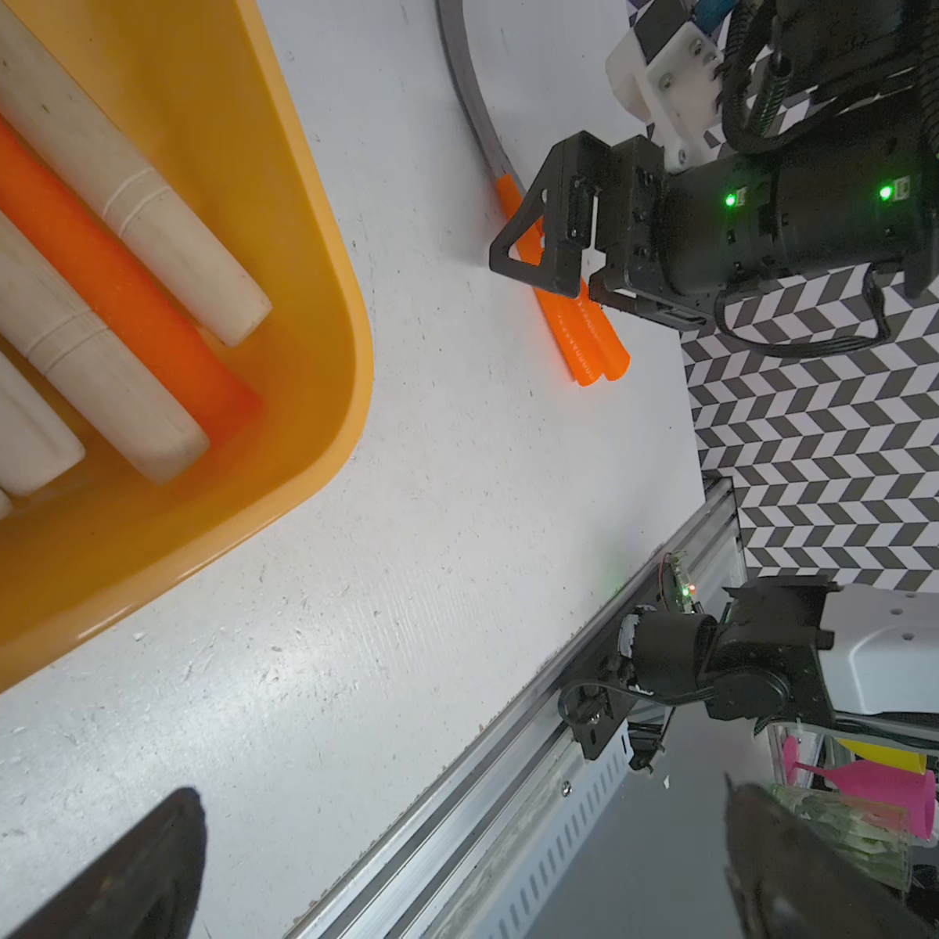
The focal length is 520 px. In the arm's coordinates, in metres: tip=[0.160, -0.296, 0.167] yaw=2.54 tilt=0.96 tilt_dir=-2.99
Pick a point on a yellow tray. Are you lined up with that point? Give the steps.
Yellow tray: pixel (209, 89)
Going straight down, the gripper lands at: (145, 673)
Gap right in the picture ≈ -0.013 m (as if seen from straight overhead; perspective puts the point's pixel right of the landing spot)
Gap up in the picture ≈ 0.173 m
Picture right, in the arm's axes = (cos(yaw), sin(yaw)) = (cos(2.54), sin(2.54)) = (-0.824, 0.566)
Picture up, in the arm's axes = (-sin(yaw), cos(yaw)) = (-0.566, -0.824)
Move = gap right × picture right + gap up × picture up = -0.013 × (-0.824, 0.566) + 0.173 × (-0.566, -0.824) = (-0.087, -0.150) m
Goal = tip + move = (0.160, -0.296) + (-0.087, -0.150) = (0.073, -0.446) m
Length of the move = √((-0.087)² + (-0.150)²) = 0.173 m
Lined up (within 0.02 m)? 0.173 ≥ 0.02, so no
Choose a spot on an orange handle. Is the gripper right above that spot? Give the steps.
Orange handle: pixel (42, 206)
Going straight down, the gripper lands at: (145, 673)
Gap right in the picture ≈ -0.047 m
Gap up in the picture ≈ 0.135 m
Picture right, in the arm's axes = (cos(yaw), sin(yaw)) = (cos(2.54), sin(2.54)) = (-0.824, 0.566)
Picture up, in the arm's axes = (-sin(yaw), cos(yaw)) = (-0.566, -0.824)
Move = gap right × picture right + gap up × picture up = -0.047 × (-0.824, 0.566) + 0.135 × (-0.566, -0.824) = (-0.038, -0.138) m
Goal = tip + move = (0.160, -0.296) + (-0.038, -0.138) = (0.122, -0.434) m
Length of the move = √((-0.038)² + (-0.138)²) = 0.143 m
Lined up (within 0.02 m)? 0.143 ≥ 0.02, so no
